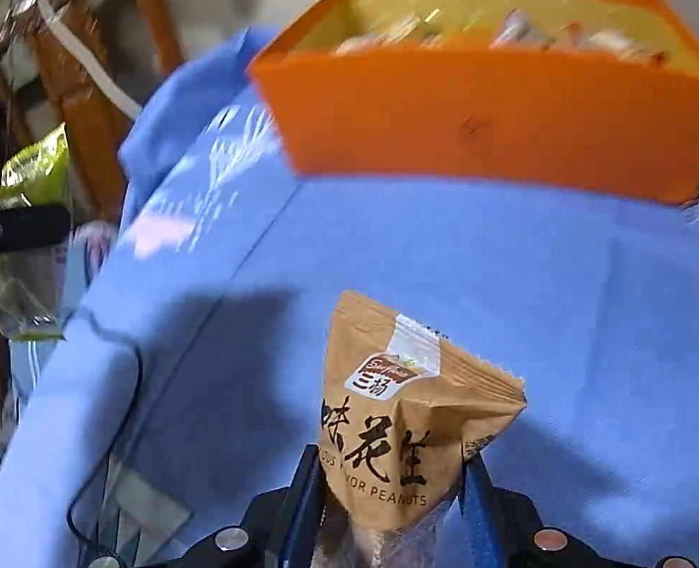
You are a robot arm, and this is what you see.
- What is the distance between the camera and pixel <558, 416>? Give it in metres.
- Around 0.209 metres
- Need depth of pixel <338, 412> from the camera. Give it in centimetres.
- Around 10.6 centimetres
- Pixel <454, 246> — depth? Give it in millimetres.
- Around 296 millimetres
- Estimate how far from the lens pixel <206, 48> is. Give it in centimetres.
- Around 65.1 centimetres
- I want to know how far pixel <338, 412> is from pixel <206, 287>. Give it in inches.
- Around 10.0 inches
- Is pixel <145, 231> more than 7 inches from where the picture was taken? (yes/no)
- Yes
